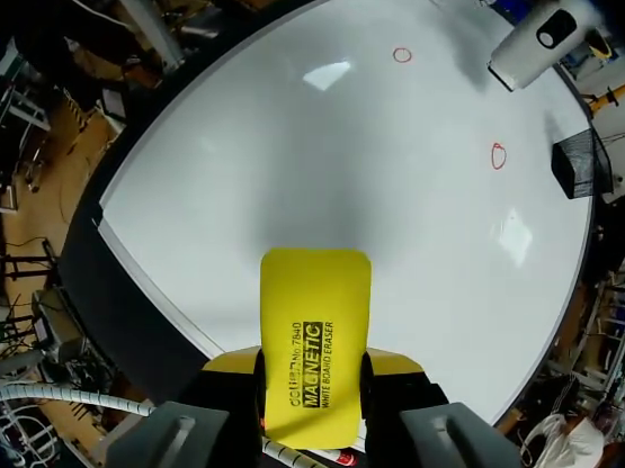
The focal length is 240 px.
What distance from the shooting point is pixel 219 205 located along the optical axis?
19.5 cm

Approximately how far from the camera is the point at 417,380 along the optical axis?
70mm

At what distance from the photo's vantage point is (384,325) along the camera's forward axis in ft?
0.620

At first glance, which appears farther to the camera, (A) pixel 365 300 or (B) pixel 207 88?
(B) pixel 207 88

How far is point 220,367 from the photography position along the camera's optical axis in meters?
0.078

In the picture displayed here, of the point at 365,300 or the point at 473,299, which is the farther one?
the point at 473,299

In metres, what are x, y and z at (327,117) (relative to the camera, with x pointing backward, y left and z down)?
(-0.202, -0.013, -0.108)

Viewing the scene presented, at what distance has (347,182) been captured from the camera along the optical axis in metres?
0.197

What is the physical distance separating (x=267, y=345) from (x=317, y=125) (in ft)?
0.606

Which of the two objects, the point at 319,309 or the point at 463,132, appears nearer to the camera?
the point at 319,309

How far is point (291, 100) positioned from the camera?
7.99 inches

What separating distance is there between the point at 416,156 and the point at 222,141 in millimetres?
181

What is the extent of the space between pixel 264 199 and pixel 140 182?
0.463 feet

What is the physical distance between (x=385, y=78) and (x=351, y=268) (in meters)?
0.222

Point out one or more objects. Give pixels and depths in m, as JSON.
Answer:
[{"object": "eraser", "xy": [313, 345], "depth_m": 0.090}]

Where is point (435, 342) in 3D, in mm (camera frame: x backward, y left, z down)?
(-188, -118, 102)

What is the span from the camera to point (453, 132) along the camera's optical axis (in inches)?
8.02

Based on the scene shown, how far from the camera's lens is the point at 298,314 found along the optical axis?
93 millimetres
